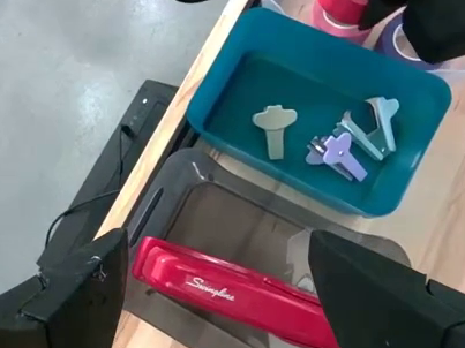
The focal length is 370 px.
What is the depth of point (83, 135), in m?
1.376
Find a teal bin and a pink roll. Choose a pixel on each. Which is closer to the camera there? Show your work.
Teal bin: pixel (285, 65), depth ≈ 37.7 cm
Pink roll: pixel (347, 31), depth ≈ 34.2 cm
Depths: 34.2 < 37.7
Closer to the camera: pink roll
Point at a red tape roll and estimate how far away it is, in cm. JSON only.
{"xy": [342, 1], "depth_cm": 31.8}
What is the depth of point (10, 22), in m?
1.532
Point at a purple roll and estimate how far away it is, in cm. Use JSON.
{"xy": [394, 46], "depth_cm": 34.1}
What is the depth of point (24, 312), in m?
0.061
